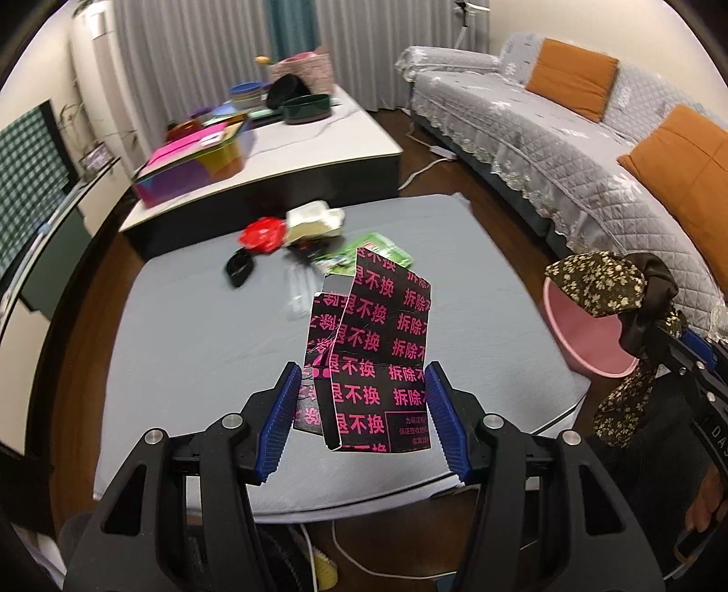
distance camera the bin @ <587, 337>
Approximately 0.487 metres.

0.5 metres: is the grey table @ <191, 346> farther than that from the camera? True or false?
False.

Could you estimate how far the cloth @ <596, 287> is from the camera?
Approximately 0.127 metres.

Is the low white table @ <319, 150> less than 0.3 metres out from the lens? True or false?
False.

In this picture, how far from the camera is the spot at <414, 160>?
Approximately 1.286 metres.

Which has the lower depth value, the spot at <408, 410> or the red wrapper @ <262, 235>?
The spot at <408, 410>.

